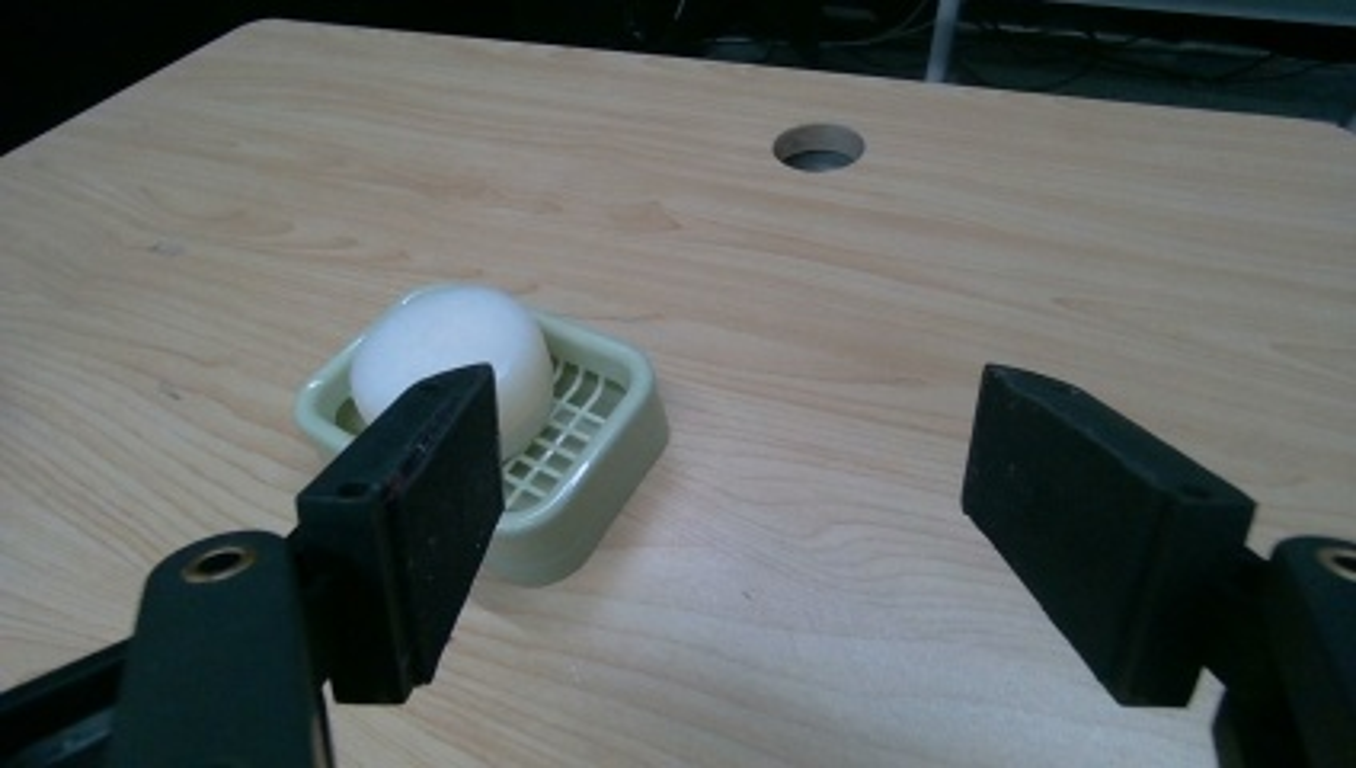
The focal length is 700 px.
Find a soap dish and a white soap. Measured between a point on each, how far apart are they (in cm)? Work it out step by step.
Soap dish: at (570, 478), depth ≈ 21.6 cm
White soap: at (458, 328), depth ≈ 23.3 cm
Gap in the image plane ≈ 6.2 cm
Depth gap = 23.3 - 21.6 = 1.7 cm
Total distance = √(gap in the image plane² + depth gap²) = √(6.2² + 1.7²) = 6.4 cm
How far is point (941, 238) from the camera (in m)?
0.321
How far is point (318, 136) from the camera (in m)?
0.458
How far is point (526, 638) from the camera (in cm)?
21.8
